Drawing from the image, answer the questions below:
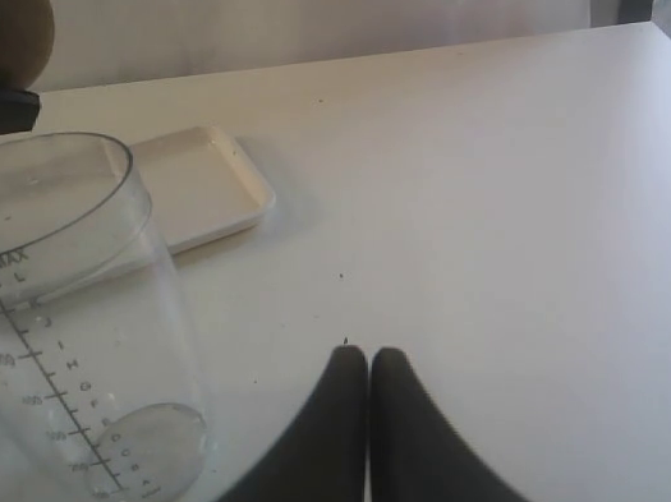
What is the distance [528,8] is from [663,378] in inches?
19.73

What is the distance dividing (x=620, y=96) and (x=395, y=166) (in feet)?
0.725

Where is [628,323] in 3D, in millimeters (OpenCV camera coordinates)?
(160, 40, 342)

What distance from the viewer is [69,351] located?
0.713 ft

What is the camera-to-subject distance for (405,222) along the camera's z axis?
1.473 feet

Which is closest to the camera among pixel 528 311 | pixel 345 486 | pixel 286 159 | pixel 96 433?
pixel 345 486

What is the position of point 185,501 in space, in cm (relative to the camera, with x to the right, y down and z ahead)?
(-6.8, 11.5, 29.6)

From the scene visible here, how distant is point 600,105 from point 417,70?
19.9 cm

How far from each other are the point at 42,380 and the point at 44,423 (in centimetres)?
2.4

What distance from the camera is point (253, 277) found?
42.3 cm

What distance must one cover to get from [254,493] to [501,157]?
18.34 inches

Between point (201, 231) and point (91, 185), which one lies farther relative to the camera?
point (201, 231)

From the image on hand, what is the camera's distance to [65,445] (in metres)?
0.243

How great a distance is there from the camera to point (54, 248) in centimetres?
19.3

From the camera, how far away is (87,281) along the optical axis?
0.207 meters

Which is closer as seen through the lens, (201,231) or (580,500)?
(580,500)

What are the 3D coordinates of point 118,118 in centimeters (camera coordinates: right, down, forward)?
(-22.8, -14.0, 67.4)

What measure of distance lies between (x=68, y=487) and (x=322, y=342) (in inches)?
5.73

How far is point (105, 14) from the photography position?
0.692 meters

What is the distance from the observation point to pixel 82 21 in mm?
697

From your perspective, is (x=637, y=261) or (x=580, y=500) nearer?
(x=580, y=500)

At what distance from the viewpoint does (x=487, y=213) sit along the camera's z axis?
0.443 meters

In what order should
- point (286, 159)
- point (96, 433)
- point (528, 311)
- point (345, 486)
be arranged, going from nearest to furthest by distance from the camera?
point (345, 486), point (96, 433), point (528, 311), point (286, 159)
